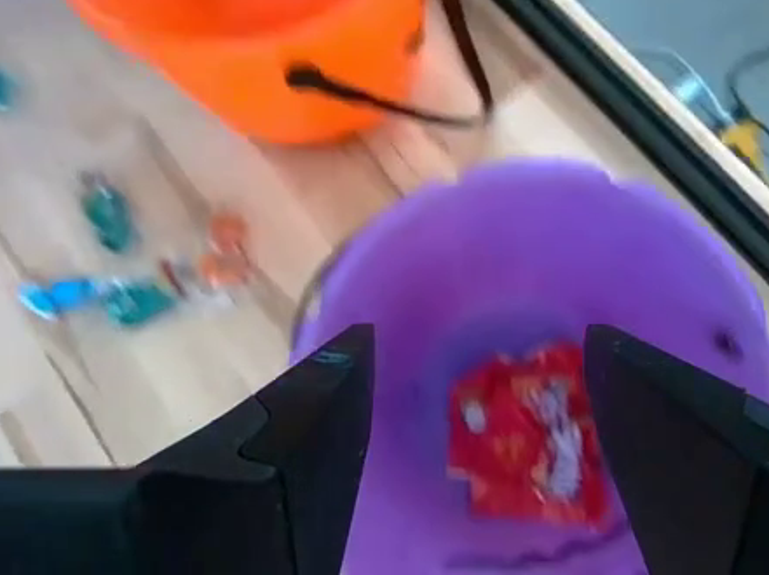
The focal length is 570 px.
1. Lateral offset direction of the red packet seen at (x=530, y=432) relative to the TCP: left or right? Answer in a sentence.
From the hand's current position, the red packet seen at (x=530, y=432) is to the right.
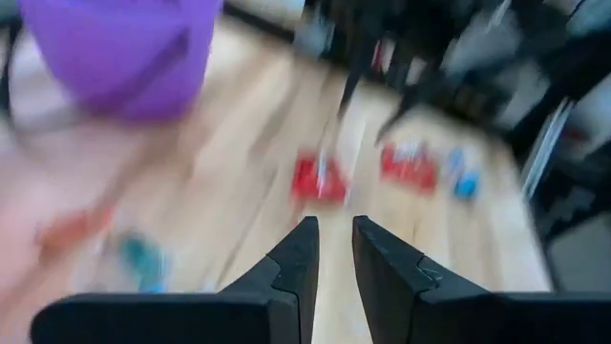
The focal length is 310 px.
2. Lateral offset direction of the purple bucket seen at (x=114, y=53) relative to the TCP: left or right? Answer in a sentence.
From the hand's current position, the purple bucket seen at (x=114, y=53) is to the left.
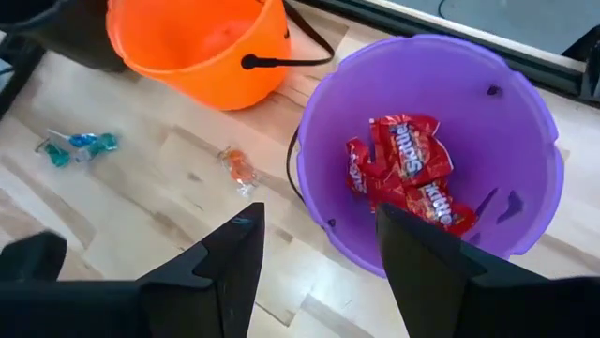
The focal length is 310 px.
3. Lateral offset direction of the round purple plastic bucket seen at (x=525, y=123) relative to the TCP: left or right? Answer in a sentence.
From the hand's current position, the round purple plastic bucket seen at (x=525, y=123) is to the right.
